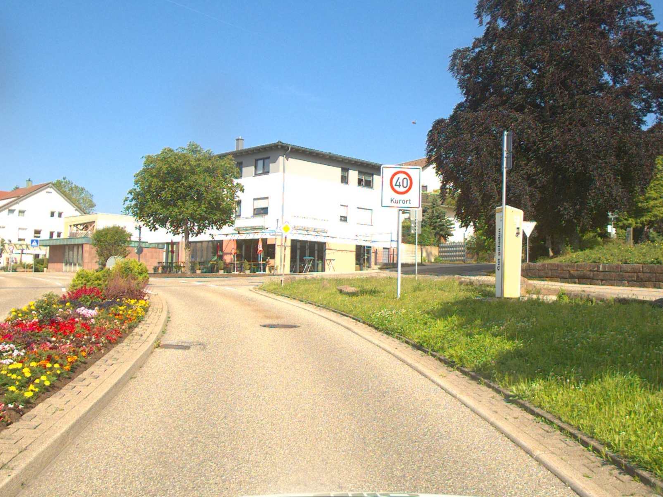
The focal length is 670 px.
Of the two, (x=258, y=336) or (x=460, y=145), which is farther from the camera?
(x=460, y=145)

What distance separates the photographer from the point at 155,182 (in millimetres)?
41522

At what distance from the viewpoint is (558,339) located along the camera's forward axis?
826cm

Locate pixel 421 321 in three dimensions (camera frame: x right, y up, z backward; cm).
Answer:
(154, -119, -1147)

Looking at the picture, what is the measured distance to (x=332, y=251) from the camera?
5165 centimetres

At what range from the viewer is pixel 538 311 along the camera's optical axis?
10753 millimetres

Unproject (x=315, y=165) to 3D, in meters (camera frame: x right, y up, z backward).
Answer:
(-1.24, 6.02, -50.60)

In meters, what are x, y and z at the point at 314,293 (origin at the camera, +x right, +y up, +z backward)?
(-0.52, -1.31, -20.33)

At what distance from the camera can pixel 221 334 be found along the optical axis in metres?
12.2

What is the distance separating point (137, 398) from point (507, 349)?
172 inches

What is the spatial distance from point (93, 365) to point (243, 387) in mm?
1914

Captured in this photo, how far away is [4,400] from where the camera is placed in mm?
5721

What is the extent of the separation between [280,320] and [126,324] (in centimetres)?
414

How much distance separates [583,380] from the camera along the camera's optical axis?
6493mm

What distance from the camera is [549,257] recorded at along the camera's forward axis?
36012 mm

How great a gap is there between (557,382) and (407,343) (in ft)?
14.1

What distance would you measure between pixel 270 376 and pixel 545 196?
29.3 meters

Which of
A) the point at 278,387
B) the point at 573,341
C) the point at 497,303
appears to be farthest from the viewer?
the point at 497,303

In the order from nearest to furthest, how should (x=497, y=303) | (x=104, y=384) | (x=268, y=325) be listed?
(x=104, y=384) < (x=497, y=303) < (x=268, y=325)

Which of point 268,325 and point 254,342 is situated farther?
point 268,325

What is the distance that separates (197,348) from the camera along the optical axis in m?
10.6

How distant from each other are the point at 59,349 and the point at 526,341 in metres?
5.75

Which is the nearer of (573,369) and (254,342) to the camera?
(573,369)
